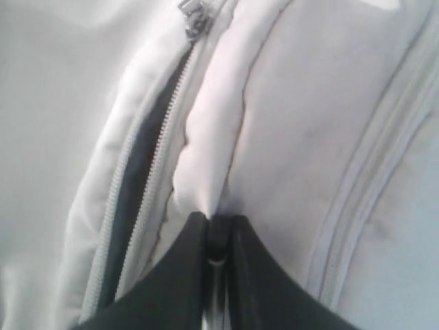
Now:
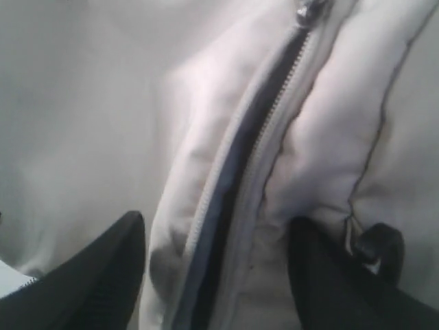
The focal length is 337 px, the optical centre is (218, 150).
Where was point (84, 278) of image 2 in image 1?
on the gripper
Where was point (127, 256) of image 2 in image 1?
on the gripper
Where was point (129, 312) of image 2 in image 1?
on the gripper
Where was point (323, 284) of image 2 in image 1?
on the gripper
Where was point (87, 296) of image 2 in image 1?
on the gripper
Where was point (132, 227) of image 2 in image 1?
on the gripper
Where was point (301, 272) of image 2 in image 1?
on the gripper
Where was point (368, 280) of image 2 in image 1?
on the gripper
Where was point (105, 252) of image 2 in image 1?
on the gripper
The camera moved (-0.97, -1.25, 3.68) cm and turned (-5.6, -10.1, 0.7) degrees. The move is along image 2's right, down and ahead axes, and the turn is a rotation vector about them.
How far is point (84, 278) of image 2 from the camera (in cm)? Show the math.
In image 1: it moves with the camera, so can't triangulate
Depth ≈ 7.5 cm
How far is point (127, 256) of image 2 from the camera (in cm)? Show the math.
In image 1: it moves with the camera, so can't triangulate
Depth ≈ 9.9 cm
